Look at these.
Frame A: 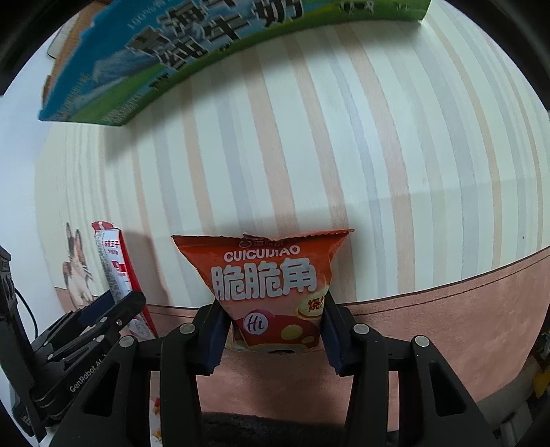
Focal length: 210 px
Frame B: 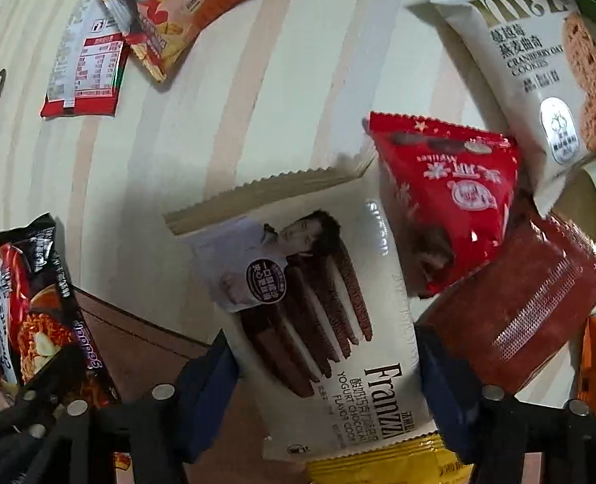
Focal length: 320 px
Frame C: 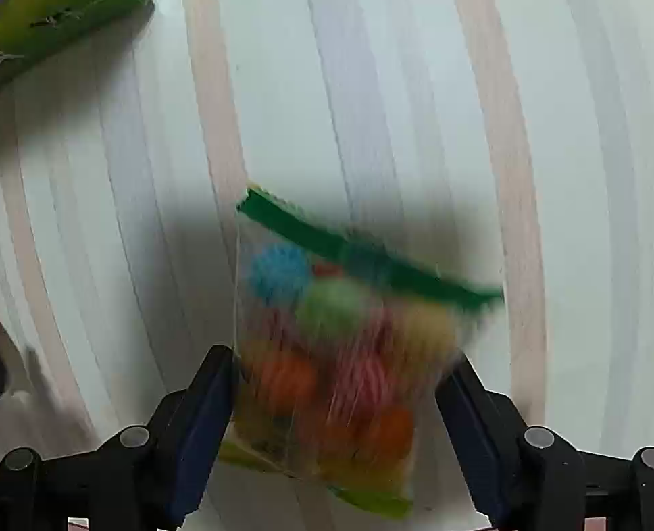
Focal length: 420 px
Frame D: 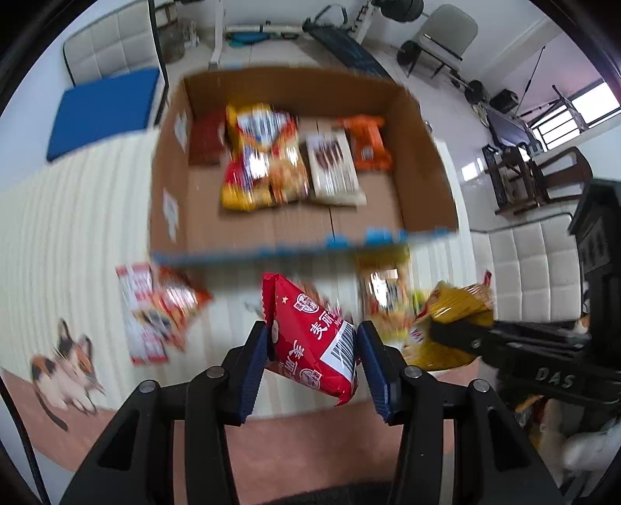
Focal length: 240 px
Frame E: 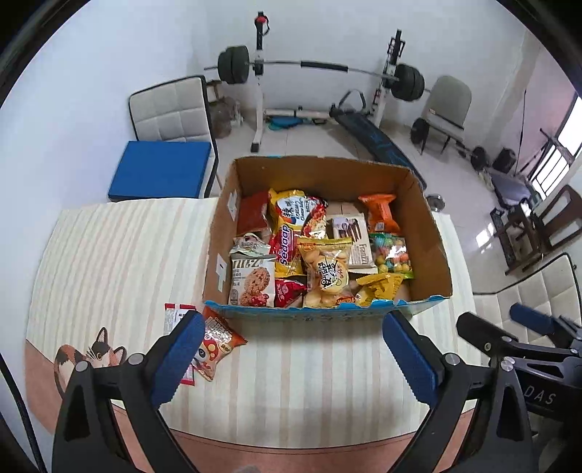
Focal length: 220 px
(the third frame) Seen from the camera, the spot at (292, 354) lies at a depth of 10 centimeters.
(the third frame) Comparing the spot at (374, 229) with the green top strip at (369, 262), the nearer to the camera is the green top strip at (369, 262).
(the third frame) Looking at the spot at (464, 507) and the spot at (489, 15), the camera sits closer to the spot at (489, 15).
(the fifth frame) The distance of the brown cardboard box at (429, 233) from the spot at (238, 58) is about 151 centimeters.
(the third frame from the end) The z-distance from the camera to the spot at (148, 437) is 7 centimeters.
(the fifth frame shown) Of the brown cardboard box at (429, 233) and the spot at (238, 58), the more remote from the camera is the spot at (238, 58).
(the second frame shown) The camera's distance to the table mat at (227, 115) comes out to 12 centimeters.
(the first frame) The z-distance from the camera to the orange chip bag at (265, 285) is 9 centimeters.
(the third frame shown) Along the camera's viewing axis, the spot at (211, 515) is 16 centimeters out.
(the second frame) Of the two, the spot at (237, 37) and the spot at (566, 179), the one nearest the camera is the spot at (566, 179).
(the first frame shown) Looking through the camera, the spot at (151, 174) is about 14 centimeters away.
